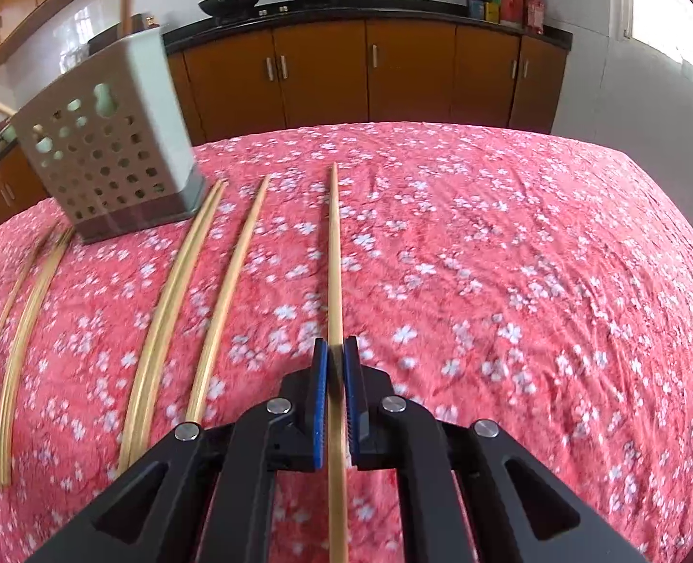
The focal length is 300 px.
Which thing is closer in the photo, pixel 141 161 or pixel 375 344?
pixel 375 344

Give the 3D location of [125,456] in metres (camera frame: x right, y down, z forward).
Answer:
(-0.101, 0.083, 0.092)

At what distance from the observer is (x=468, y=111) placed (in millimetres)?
1239

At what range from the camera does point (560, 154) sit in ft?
0.894

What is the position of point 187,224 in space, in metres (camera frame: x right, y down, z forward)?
(-0.117, -0.042, 0.196)

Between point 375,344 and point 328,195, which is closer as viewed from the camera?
point 375,344

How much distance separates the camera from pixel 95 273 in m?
0.169

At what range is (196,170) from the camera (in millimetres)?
211

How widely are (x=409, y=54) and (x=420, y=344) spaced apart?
1.346 meters

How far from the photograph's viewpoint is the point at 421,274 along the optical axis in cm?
16.0

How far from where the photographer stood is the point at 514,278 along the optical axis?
0.511 feet

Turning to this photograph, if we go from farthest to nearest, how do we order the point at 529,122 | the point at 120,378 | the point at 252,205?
the point at 529,122, the point at 252,205, the point at 120,378

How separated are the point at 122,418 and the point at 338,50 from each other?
1.321 m

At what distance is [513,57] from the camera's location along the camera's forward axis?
987mm

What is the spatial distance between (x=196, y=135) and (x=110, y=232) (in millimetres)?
1221

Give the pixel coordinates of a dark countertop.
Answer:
(365, 8)

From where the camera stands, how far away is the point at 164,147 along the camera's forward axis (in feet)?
0.511

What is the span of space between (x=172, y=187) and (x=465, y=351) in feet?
0.694

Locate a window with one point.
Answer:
(670, 10)
